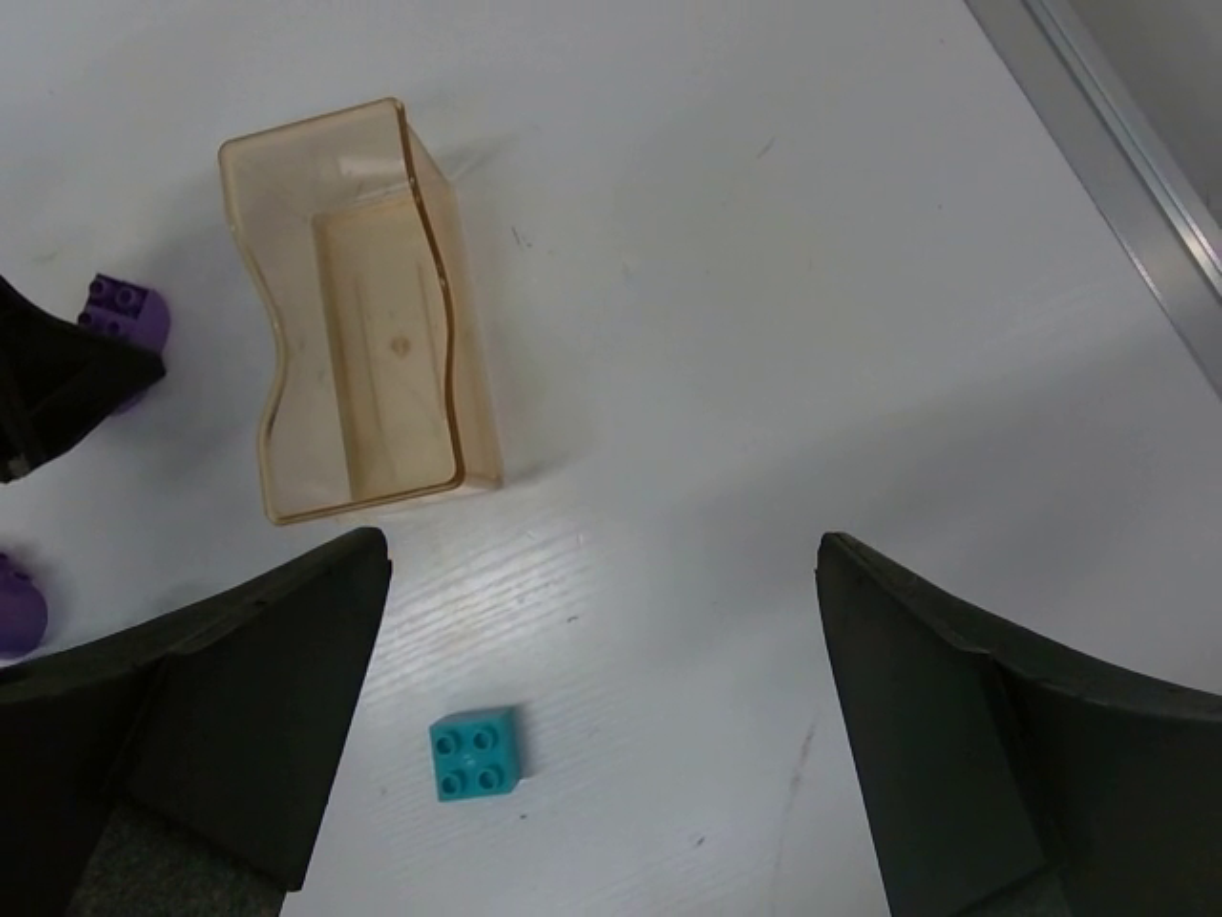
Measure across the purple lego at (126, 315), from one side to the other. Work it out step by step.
Actual size ≈ 2.6 cm
Edge pixels: (119, 338), (137, 286)
Size in pixels = √((137 − 119)² + (338 − 286)²) = 55 px
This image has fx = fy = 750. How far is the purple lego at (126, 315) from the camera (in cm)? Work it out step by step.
Depth = focal length × actual size / size in pixels = 750 × 2.6 / 55 = 35.5 cm
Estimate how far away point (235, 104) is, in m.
0.38
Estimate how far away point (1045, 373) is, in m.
0.32
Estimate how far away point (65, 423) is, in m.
0.32
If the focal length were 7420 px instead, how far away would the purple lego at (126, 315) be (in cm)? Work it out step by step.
Depth = focal length × actual size / size in pixels = 7420 × 2.6 / 55 = 350.8 cm
